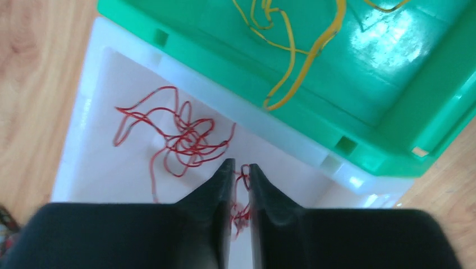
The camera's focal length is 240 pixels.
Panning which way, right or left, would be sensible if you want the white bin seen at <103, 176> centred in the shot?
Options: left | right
left
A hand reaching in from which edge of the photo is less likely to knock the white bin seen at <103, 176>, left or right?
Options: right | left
right
